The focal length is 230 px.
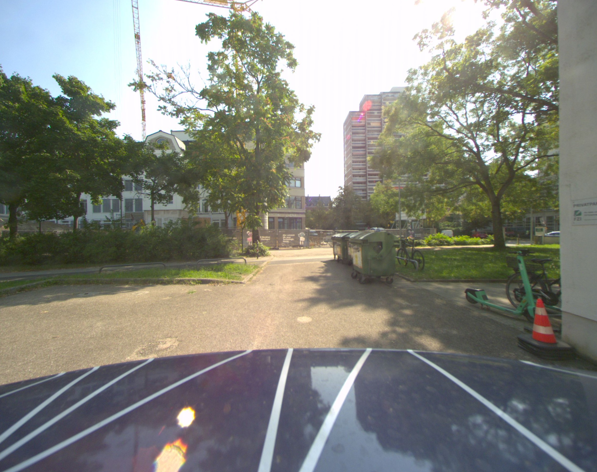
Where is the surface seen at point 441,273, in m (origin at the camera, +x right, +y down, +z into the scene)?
(4.49, 1.18, 7.48)

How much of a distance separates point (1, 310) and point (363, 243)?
27.5 feet

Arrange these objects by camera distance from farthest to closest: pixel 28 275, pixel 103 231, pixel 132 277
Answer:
pixel 103 231
pixel 28 275
pixel 132 277

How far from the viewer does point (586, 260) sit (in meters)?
2.59

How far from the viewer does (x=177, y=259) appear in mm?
12785

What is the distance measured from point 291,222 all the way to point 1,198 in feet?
120

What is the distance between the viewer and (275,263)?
481 inches

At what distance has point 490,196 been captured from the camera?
15.6 m

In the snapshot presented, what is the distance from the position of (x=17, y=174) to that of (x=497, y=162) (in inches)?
1309

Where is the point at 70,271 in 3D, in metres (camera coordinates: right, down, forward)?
(-10.17, 1.59, 10.06)

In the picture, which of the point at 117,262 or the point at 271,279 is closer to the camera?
the point at 271,279

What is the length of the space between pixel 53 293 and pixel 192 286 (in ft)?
12.5

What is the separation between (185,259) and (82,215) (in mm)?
5537

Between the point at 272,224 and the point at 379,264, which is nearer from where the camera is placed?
the point at 379,264

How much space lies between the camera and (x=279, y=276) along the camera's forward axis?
8.55 metres

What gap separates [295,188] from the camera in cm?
4511

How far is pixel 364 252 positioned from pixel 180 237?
397 inches

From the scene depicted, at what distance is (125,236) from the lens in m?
12.0

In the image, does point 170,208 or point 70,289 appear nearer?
point 70,289

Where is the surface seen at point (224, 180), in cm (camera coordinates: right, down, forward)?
(-412, -309, 1271)

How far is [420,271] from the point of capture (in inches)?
310

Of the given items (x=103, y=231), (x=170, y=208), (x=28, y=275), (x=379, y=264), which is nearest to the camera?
(x=379, y=264)

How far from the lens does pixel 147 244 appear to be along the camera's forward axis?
11.7 meters
